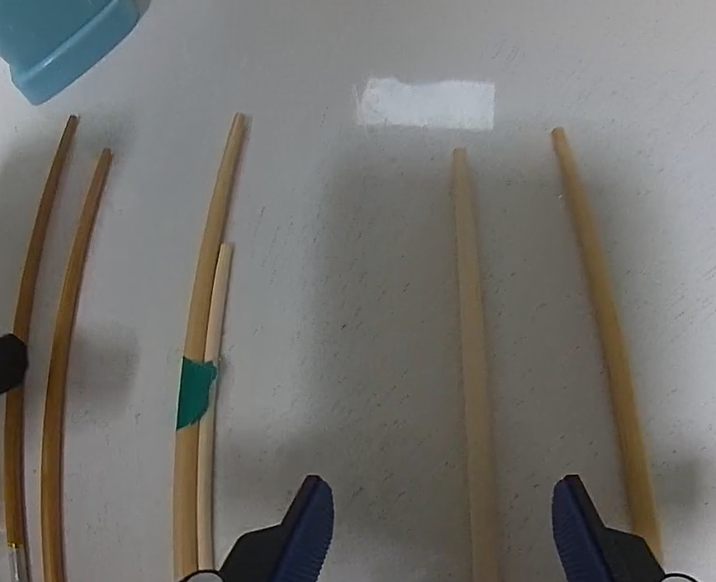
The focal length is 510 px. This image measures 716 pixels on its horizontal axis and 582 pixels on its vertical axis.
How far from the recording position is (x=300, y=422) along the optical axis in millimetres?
144

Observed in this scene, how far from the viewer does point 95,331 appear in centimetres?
17.0

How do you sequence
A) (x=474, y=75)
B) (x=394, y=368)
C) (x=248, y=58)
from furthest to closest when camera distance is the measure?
(x=248, y=58) > (x=474, y=75) > (x=394, y=368)

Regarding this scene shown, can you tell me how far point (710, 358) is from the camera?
0.416ft

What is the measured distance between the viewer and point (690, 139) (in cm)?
15.3

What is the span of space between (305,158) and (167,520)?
12.8 centimetres

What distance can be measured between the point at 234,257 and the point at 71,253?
7.8 cm

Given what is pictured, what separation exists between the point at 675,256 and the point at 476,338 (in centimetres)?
7.2

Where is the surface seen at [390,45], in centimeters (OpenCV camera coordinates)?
(0.9, -10.0, 18.9)

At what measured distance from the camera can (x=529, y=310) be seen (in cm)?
14.3

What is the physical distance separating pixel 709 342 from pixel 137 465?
0.615 feet

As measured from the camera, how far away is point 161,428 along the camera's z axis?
152mm

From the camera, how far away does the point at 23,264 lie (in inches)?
7.51

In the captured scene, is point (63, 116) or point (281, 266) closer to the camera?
point (281, 266)

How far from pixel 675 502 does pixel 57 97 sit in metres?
0.325

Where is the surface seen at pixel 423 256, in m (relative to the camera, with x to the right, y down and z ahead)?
(0.020, -0.011, 0.154)

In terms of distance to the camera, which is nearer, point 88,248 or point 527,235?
point 527,235

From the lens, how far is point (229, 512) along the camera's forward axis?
0.139 metres

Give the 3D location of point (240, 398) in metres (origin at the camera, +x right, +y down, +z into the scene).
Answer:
(-0.036, 0.032, 0.150)

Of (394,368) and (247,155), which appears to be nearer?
(394,368)

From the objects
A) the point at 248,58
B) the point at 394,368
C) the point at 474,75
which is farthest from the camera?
the point at 248,58

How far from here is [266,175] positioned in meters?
0.176

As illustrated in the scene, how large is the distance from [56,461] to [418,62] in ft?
0.654
